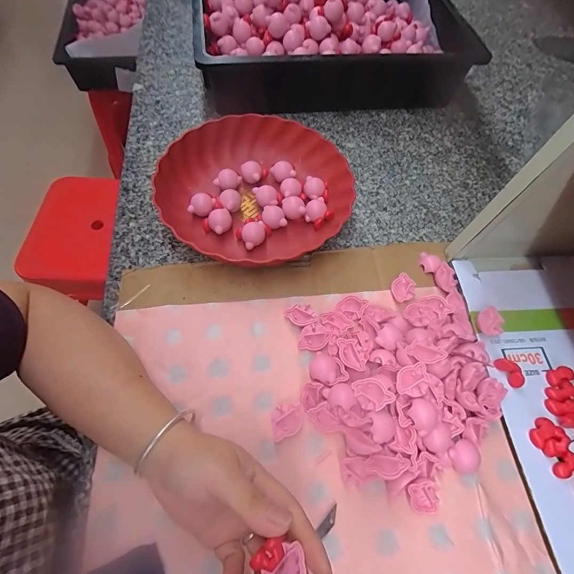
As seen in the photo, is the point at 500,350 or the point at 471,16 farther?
the point at 471,16

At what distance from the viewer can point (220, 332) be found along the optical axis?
1.149 ft

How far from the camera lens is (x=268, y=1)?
0.467 metres

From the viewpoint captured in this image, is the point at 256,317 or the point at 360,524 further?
the point at 256,317

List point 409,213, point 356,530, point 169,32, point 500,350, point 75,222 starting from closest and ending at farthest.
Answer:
point 356,530, point 500,350, point 409,213, point 169,32, point 75,222

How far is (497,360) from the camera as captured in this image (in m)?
0.335

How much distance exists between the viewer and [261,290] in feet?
1.238

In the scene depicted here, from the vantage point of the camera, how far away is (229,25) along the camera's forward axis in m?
0.478

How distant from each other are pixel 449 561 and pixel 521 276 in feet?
1.020

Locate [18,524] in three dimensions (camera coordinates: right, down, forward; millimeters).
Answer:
(-178, 158, 213)

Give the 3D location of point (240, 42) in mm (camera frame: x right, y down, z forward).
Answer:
(-70, -368, 482)

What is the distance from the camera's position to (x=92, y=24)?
2.656ft

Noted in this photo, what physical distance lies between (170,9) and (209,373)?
2.341 feet

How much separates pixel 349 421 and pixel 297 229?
0.240 meters

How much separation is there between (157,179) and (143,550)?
1.201ft

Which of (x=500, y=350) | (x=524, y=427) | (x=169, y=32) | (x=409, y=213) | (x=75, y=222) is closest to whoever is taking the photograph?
(x=524, y=427)

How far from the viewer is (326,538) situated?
10.73 inches

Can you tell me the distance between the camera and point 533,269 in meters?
0.395

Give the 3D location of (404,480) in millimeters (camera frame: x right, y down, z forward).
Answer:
(101, 166, 275)

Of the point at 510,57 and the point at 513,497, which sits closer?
the point at 513,497

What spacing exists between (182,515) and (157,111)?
536 millimetres

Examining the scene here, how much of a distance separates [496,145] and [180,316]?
0.562 m

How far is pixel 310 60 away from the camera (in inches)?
17.62
